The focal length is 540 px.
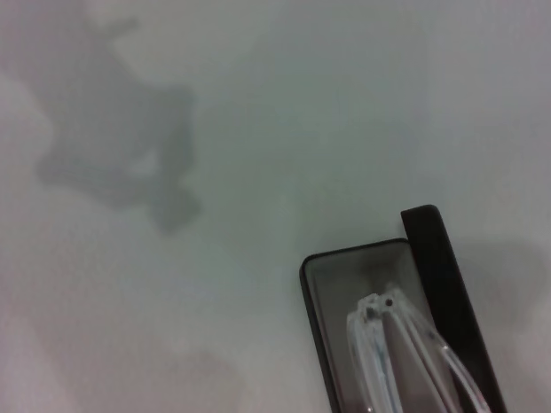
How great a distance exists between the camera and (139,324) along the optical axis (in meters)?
0.28

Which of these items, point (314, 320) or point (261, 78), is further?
point (261, 78)

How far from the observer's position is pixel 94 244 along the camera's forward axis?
293mm

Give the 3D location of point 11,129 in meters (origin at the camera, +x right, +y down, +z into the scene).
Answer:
(-0.150, -0.044, 0.310)

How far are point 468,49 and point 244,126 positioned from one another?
0.17 m

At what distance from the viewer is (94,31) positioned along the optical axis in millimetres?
339

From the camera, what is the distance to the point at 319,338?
27.6 centimetres

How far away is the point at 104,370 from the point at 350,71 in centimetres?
23.3

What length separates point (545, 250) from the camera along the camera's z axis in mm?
326

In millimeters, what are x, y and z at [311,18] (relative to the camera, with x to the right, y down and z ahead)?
(24, -127, 363)

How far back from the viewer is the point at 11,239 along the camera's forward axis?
0.29 metres

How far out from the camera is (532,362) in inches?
11.82

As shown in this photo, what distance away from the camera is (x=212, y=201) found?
309mm

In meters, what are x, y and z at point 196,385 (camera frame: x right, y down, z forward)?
(-0.040, 0.091, 0.274)

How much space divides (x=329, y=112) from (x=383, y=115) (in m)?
0.04

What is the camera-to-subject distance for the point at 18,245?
0.29 m

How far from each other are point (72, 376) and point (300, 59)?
22.9cm

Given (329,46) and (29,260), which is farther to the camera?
(329,46)

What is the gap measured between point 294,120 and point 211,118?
0.167ft

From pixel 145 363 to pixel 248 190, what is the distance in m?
0.11

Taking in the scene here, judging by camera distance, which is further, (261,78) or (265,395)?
(261,78)
